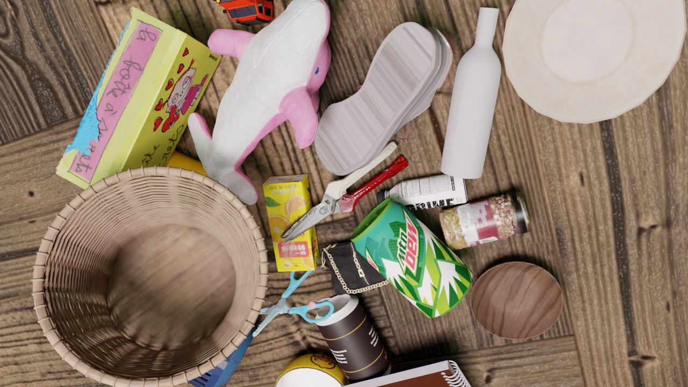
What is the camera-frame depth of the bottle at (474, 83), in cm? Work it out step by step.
Edges: (489, 7), (460, 177)
Real size across the view: about 20.7 cm
Size in the image = sqrt((489 - 460)^2 + (177 - 7)^2) = 172 px
Focal length: about 490 px
Distance from the camera = focal length * real size / size in the image = 490 * 20.7 / 172 = 59.0 cm
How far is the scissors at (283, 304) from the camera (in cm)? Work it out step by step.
Edges: (253, 332), (332, 314)
Real size across the view: about 11.7 cm
Size in the image = sqrt((332 - 253)^2 + (332 - 314)^2) = 81 px
Distance from the camera = focal length * real size / size in the image = 490 * 11.7 / 81 = 70.8 cm
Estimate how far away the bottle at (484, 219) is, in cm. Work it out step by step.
Edges: (443, 232), (526, 209)
Real size across the view: about 11.2 cm
Size in the image = sqrt((526 - 443)^2 + (232 - 209)^2) = 86 px
Distance from the camera = focal length * real size / size in the image = 490 * 11.2 / 86 = 63.8 cm
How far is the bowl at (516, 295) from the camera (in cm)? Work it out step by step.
Edges: (470, 300), (563, 300)
Real size across the view: about 12.7 cm
Size in the image = 563 - 470 = 93 px
Distance from the camera = focal length * real size / size in the image = 490 * 12.7 / 93 = 66.9 cm
